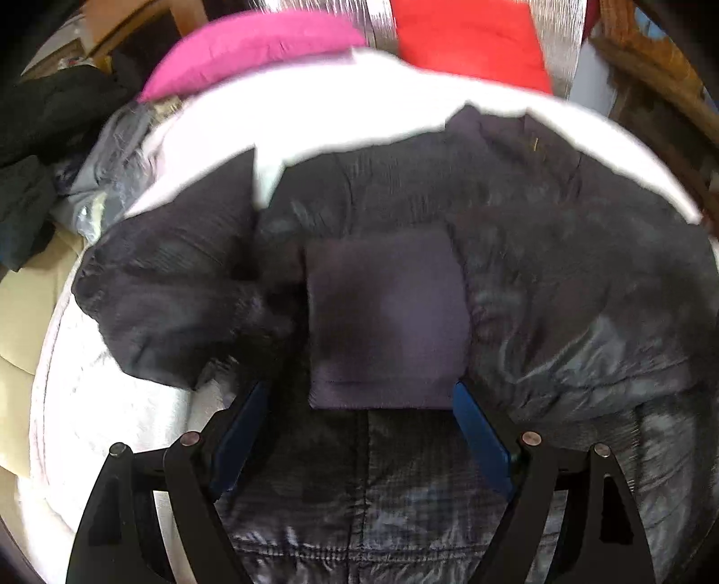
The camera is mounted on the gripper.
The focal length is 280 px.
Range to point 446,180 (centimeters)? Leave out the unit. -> 19.4
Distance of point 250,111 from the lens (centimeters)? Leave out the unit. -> 31.5
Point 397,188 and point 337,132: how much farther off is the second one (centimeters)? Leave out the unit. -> 10.5
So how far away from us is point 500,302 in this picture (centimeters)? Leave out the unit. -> 14.7
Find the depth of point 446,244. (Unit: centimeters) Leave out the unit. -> 16.3
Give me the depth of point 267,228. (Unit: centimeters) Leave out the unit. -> 17.1
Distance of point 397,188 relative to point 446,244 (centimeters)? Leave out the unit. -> 6.2
